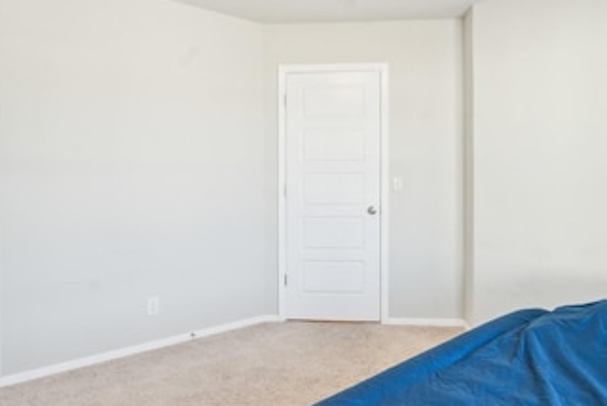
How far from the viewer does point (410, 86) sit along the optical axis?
3.62 meters

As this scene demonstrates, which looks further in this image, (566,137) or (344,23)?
(344,23)

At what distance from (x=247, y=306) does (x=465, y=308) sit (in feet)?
5.70

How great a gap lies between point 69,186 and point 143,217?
50 centimetres

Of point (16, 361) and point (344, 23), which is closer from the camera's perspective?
point (16, 361)

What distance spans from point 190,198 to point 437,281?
6.62 ft

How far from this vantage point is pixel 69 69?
9.86 ft

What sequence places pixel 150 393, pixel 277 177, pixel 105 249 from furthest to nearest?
1. pixel 277 177
2. pixel 105 249
3. pixel 150 393

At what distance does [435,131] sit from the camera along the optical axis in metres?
3.59

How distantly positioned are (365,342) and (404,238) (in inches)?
34.7

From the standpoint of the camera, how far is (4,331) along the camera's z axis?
113 inches

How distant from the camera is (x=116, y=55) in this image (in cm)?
317

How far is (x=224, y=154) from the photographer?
3.71 meters

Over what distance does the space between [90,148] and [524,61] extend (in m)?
2.88

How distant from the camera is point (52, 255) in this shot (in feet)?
9.85

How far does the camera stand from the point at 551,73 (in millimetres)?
2766

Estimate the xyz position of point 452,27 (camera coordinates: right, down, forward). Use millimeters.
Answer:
(1188, -1384, 3526)

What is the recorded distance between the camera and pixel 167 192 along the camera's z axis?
11.3ft

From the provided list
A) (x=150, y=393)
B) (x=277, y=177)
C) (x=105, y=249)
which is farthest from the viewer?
(x=277, y=177)

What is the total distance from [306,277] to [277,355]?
33.6 inches

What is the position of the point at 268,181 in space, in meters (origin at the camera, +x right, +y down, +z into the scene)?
(-0.27, -0.19, 3.92)

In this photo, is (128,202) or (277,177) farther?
(277,177)

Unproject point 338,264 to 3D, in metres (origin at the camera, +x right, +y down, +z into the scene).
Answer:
(0.31, 0.50, 3.82)
